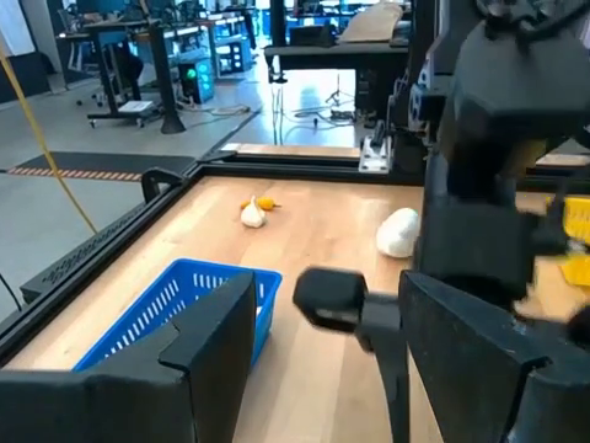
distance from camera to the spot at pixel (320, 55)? About 119.6 cm.
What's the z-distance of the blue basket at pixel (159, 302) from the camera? About 36.4 cm.
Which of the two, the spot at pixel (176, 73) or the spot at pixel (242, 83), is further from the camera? The spot at pixel (242, 83).
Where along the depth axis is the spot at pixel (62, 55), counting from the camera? About 505.1 cm.
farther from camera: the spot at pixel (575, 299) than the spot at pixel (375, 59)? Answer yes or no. No.
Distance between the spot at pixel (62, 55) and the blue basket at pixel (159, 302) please About 590.5 cm.
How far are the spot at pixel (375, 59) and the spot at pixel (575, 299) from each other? About 92.7 cm.
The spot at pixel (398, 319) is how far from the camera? About 21.2 cm.
